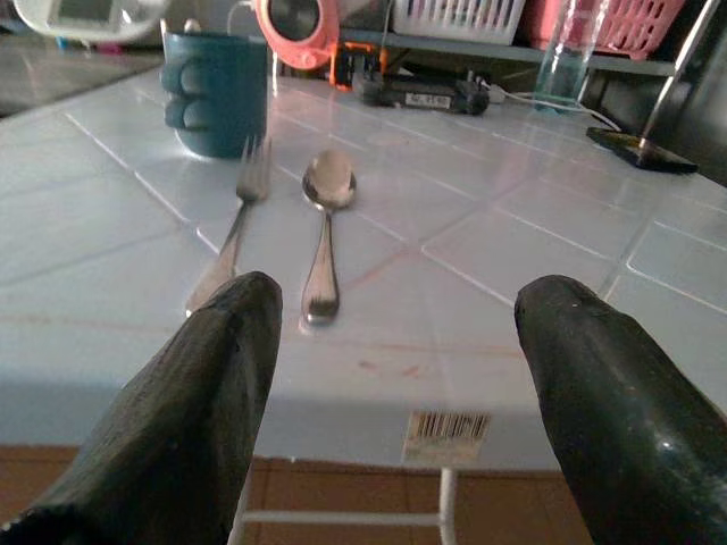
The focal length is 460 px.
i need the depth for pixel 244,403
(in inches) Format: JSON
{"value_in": 2.9}

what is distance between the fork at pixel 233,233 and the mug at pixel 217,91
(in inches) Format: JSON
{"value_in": 5.7}

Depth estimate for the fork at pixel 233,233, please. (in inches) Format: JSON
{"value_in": 9.8}

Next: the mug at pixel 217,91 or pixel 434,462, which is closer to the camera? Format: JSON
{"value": "pixel 434,462"}

